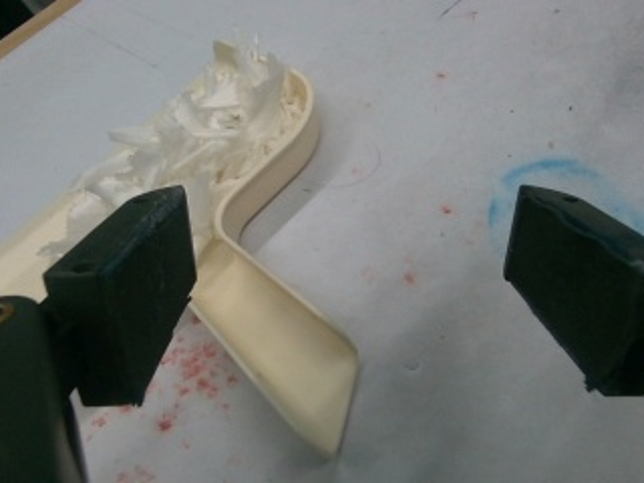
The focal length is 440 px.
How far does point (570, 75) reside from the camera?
0.562ft

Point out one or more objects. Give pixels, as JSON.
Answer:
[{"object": "faint blue ring", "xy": [544, 182]}]

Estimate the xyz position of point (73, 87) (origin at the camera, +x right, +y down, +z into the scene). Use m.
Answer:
(-0.159, -0.099, 0.280)

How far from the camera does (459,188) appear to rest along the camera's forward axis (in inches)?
6.26

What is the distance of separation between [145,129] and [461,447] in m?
0.15

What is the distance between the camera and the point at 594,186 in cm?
14.4

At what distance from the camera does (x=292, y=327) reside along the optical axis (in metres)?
0.15

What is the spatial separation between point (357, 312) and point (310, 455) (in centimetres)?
4.5

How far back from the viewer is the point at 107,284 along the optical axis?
0.07 meters

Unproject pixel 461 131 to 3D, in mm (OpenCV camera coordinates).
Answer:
(56, -44, 172)

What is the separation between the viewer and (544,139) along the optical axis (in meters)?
0.16

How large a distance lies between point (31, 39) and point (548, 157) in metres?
0.38

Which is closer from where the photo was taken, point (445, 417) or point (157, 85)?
point (445, 417)

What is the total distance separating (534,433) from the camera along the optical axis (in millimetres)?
113

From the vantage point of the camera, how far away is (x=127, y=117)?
0.803 feet

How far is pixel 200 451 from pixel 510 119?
0.16 m

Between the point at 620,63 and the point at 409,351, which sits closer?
the point at 409,351
